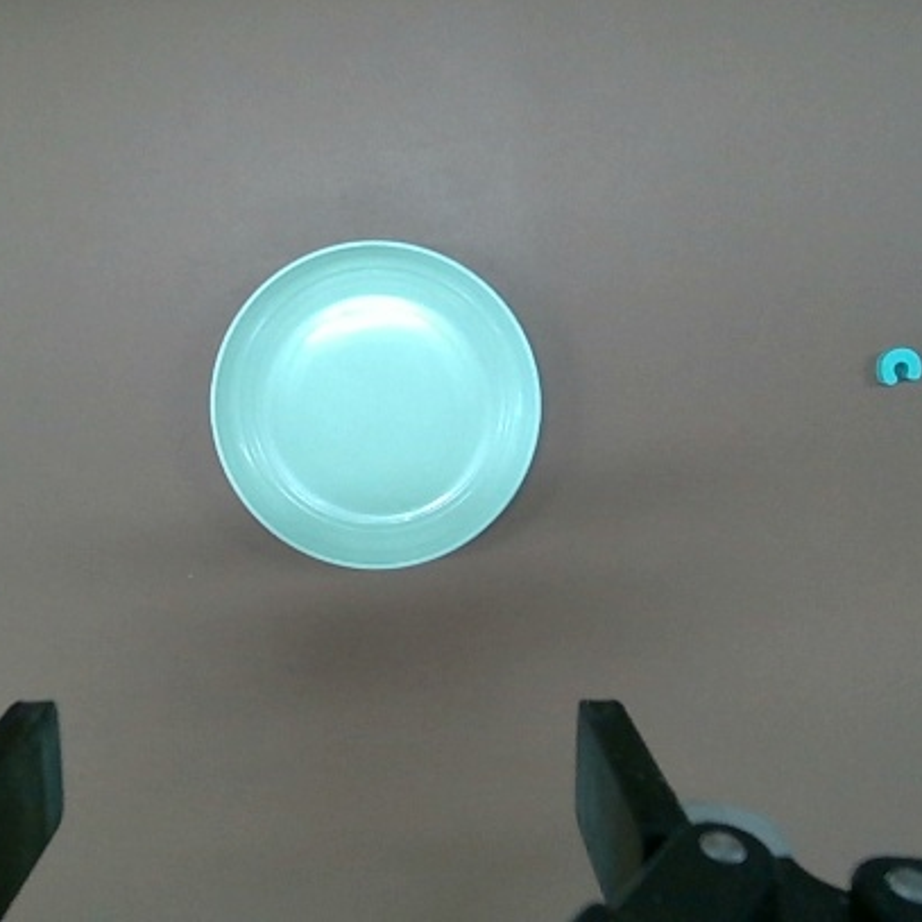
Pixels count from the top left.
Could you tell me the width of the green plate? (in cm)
19.8 cm.
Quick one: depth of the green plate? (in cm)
54.2 cm.
